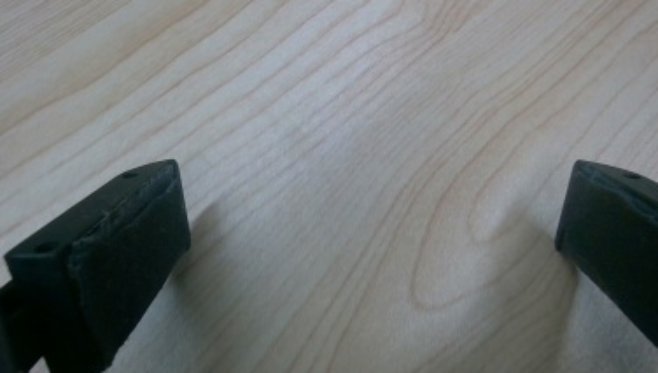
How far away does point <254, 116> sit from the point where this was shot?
11.1 cm.
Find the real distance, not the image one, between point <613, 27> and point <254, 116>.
12.2 cm.
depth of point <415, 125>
10.9 cm.
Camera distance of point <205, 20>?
12.6 cm.
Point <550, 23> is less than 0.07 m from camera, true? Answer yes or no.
No.
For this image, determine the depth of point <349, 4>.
12.7 cm.
